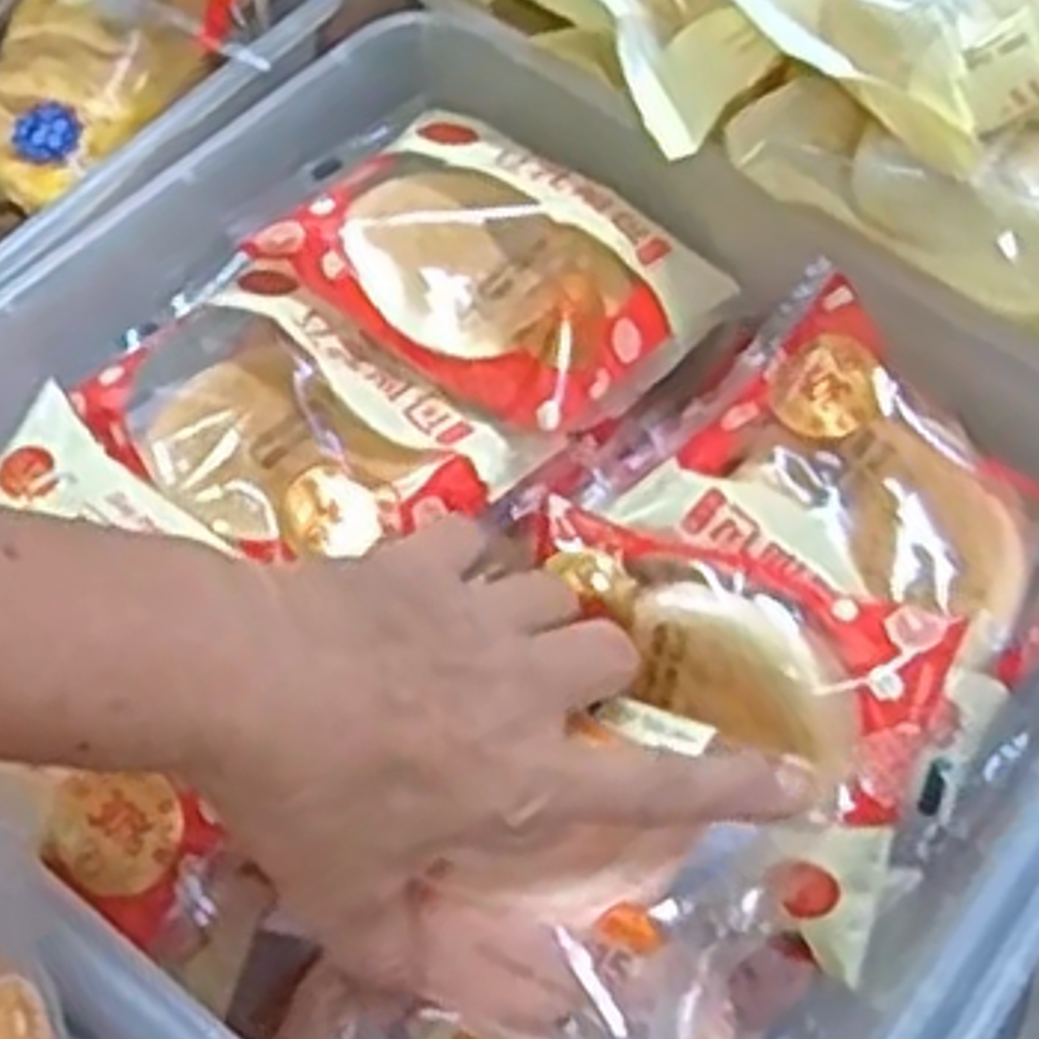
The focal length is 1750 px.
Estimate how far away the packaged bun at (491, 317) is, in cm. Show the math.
Opposite edges: (366, 156), (625, 414)
True size ≈ 10.1 cm
Size in pixels = √((625 − 366)² + (414 − 156)²) = 366 px
Depth = focal length × true size ÷ size in pixels = 1750 × 10.1 ÷ 366 = 48.3 cm
